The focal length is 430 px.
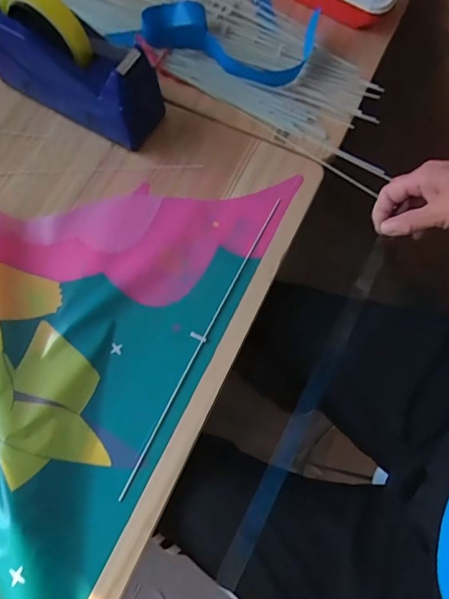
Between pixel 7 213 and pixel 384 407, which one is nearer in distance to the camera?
pixel 384 407

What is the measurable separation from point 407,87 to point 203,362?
0.551 m

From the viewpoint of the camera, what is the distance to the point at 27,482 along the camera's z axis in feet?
1.249

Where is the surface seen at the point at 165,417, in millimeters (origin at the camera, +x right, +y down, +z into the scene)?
(-60, 120, 427)

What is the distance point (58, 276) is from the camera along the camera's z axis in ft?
1.509

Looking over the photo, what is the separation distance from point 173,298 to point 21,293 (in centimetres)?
15.8

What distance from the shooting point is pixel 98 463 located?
15.76 inches

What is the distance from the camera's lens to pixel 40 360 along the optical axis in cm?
42.3

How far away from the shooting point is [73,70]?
1.507 feet

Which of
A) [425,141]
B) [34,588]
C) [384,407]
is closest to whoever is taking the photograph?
[34,588]

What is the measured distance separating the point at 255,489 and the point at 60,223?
37.0cm

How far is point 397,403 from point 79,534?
1.098ft

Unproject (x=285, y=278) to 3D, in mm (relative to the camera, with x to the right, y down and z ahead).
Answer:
(78, -26, 556)

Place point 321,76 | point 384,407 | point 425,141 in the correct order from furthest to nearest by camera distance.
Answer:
point 425,141 → point 321,76 → point 384,407

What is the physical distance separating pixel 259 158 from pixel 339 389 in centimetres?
28.8

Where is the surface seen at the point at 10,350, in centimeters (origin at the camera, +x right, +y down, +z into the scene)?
(-21.3, 5.1, 42.0)

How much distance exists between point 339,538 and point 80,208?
1.420 ft

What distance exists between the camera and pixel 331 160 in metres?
0.512

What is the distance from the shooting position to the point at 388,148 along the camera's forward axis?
759 mm

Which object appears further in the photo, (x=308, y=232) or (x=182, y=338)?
(x=308, y=232)

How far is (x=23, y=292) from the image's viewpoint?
44.5 cm

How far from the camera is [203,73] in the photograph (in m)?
0.551

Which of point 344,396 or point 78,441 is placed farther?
point 344,396
